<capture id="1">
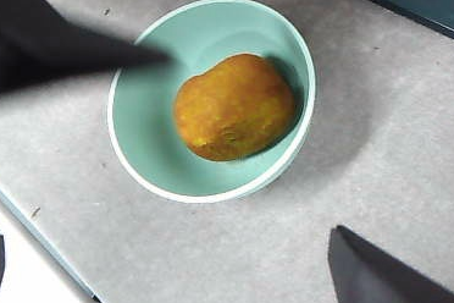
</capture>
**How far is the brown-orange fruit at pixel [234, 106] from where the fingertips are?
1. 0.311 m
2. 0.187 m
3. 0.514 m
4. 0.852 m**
2

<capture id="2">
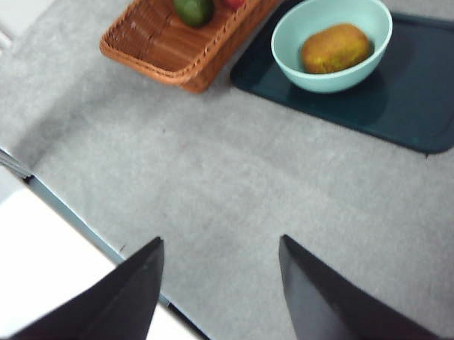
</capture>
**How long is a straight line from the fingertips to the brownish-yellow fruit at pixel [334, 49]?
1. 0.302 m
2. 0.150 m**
1

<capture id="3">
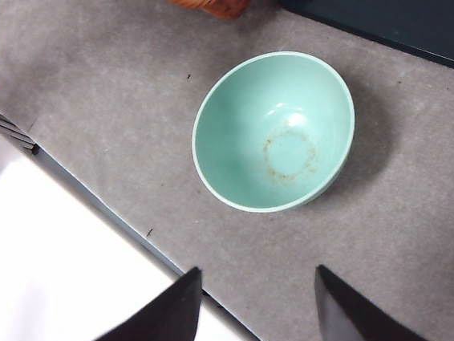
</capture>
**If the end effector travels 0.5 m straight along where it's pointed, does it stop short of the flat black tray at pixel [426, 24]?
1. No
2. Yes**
1

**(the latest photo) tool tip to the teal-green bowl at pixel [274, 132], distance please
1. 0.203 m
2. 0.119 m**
1

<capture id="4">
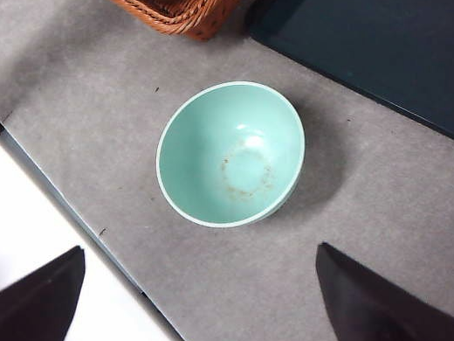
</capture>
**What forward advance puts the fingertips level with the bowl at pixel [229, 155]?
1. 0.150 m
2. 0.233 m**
2

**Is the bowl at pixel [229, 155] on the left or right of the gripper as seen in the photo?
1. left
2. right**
2

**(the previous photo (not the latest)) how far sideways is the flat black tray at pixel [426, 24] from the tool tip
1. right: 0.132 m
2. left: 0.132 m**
1

